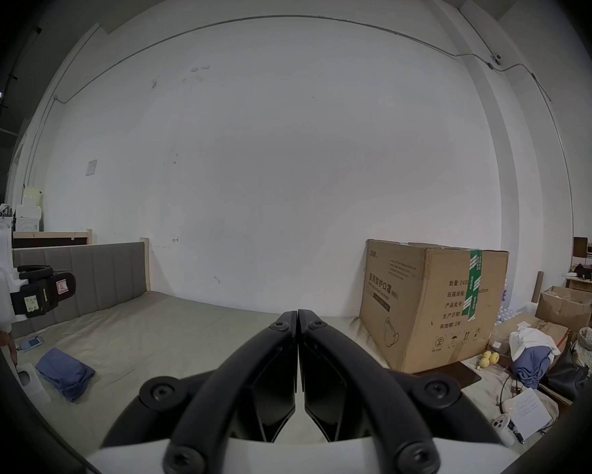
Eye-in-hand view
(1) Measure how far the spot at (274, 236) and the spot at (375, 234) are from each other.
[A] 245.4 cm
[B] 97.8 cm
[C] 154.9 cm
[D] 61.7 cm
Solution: [D]
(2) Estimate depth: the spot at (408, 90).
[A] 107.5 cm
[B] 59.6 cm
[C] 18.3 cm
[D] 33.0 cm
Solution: [A]
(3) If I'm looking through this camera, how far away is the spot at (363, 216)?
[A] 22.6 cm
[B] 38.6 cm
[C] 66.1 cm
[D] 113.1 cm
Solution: [D]
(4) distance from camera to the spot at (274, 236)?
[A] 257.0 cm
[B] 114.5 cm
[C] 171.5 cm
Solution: [B]
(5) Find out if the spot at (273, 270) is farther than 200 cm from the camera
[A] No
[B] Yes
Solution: [A]
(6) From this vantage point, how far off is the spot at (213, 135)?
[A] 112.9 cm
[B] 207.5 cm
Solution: [A]
